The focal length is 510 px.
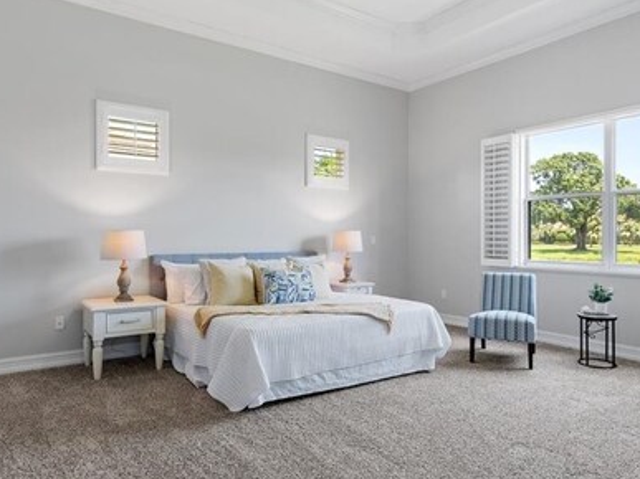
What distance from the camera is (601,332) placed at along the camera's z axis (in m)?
4.79

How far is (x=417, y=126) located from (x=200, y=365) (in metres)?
4.57

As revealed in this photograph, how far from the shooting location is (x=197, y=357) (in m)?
3.88

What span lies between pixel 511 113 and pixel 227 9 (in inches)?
128

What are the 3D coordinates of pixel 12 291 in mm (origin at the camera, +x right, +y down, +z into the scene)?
(-2563, 443, 4387)

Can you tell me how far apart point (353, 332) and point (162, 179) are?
2562mm

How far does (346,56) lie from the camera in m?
6.09

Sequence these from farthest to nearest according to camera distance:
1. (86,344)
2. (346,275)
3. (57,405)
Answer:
(346,275) → (86,344) → (57,405)

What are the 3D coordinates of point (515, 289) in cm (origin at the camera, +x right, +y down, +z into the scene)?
(194, 50, 489)

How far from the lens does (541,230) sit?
18.3 feet

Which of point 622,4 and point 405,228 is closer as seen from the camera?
point 622,4

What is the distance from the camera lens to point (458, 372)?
4.24 m

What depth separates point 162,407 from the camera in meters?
3.43

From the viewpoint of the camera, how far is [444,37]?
549 cm

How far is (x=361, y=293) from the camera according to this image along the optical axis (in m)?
5.89

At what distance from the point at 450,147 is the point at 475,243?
4.26 ft

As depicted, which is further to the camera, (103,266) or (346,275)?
(346,275)

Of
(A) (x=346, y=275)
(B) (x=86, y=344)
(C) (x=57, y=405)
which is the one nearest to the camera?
(C) (x=57, y=405)

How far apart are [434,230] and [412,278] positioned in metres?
0.77

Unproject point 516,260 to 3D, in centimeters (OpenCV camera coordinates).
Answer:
(226, 24, 566)

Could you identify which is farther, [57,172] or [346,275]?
[346,275]

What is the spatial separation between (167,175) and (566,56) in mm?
4259

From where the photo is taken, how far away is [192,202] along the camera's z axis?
5.28 m
